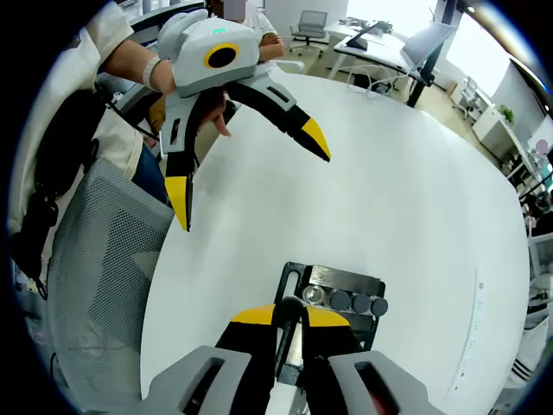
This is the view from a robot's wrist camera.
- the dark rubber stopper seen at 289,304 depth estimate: 12.0 centimeters
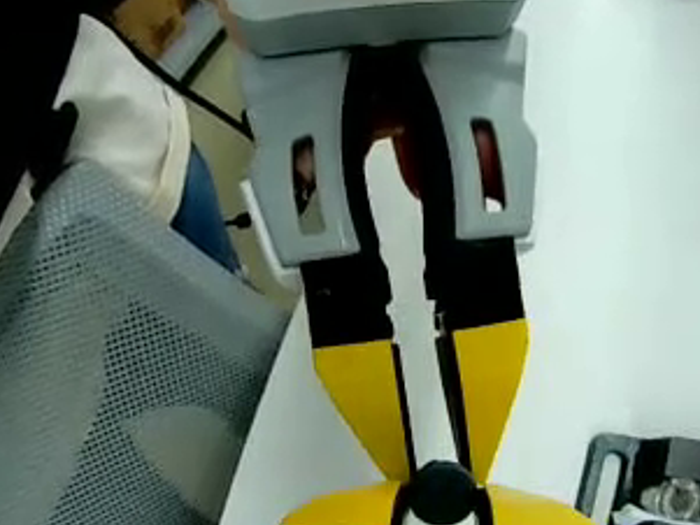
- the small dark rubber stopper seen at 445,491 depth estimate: 11.7 centimeters
